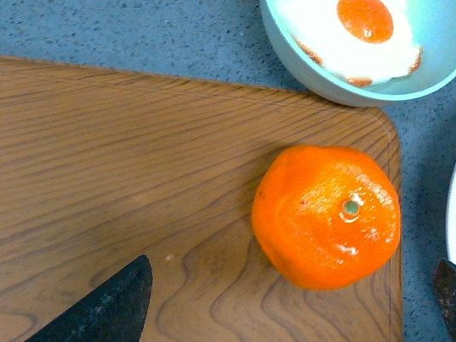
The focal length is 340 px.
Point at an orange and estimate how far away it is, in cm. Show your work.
Location: (325, 211)
Opposite edges: (251, 217), (400, 217)
Size in pixels = 400 - 251 = 149 px
True size ≈ 6.9 cm
Depth = focal length * true size / size in pixels = 340 * 6.9 / 149 = 15.7 cm
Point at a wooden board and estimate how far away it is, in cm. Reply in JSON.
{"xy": [115, 165], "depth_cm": 18.2}
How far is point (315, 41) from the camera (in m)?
0.198
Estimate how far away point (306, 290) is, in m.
0.197
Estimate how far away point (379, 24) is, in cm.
21.1
